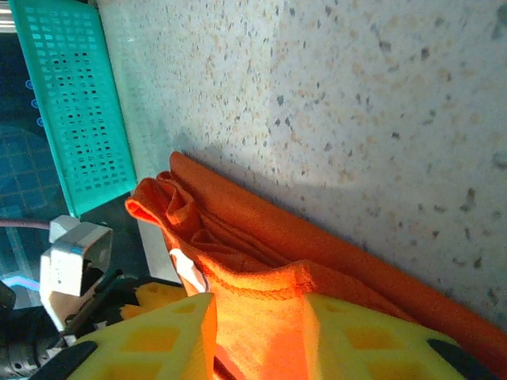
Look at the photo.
How far do I shift left or right to line up with the white label at column 186, row 269? A rough figure will do. -> 3 centimeters to the left to line up with the white label at column 186, row 269.
find the forward offset of the t-shirt at column 261, row 237 from the fingertips along the gripper's pointing direction
A rough figure will do. -> About 4 centimeters along the axis.
In the direction the gripper is pointing, how far off is the white label at column 186, row 269? A rough figure will do. -> The white label at column 186, row 269: 5 centimeters.
